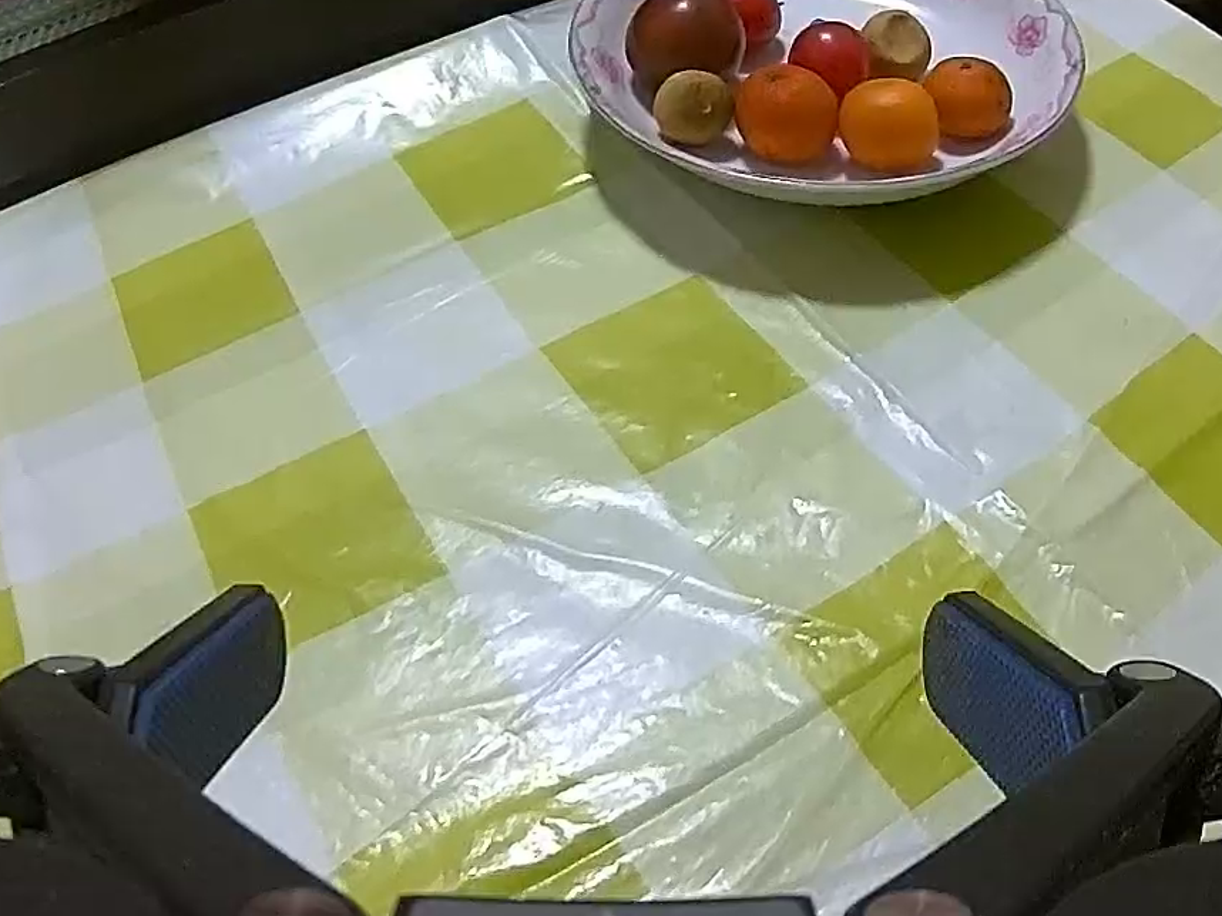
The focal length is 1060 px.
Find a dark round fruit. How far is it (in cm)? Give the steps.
Pixel: (682, 32)
Opposite edges: (625, 45), (741, 22)
Size in pixels = sqrt((741 - 625)**2 + (45 - 22)**2) = 118 px
Actual size ~ 4.2 cm
Depth = focal length * actual size / size in pixels = 1060 * 4.2 / 118 = 37.7 cm
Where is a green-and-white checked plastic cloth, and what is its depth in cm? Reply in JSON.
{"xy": [667, 363], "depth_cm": 30.6}
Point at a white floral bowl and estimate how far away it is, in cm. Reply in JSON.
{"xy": [1037, 34], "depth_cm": 36.1}
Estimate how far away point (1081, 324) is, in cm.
29.9
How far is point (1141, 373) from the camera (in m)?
0.28
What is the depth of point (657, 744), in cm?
22.5
